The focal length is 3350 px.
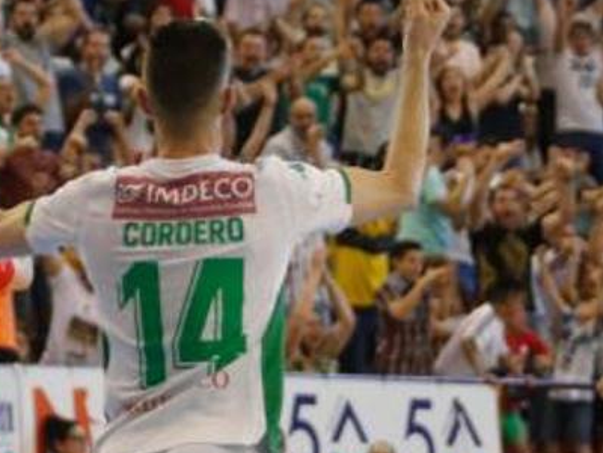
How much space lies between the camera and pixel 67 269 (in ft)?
80.3

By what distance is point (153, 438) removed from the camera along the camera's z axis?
27.6 ft

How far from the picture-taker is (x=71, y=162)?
24.0 metres

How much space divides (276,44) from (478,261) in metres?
3.22

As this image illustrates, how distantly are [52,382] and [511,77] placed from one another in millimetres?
7605

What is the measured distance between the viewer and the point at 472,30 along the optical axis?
31.7 metres

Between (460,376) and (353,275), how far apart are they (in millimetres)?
1225

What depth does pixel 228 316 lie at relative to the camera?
27.9 feet

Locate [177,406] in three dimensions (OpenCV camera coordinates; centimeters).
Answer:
(-31, 45, 842)

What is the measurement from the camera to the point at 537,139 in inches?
1218

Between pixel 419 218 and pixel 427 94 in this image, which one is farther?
pixel 419 218

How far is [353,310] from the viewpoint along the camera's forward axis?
86.3ft

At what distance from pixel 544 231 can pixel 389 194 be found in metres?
19.3

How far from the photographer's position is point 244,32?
27522 millimetres

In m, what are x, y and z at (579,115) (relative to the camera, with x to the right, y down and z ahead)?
(2.55, -1.01, 30.70)

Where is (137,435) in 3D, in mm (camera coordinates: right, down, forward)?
(-412, 526, 8428)

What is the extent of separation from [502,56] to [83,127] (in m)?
5.55

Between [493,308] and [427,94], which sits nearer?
[427,94]

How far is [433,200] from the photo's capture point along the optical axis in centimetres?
2724

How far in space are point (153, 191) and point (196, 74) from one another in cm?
35
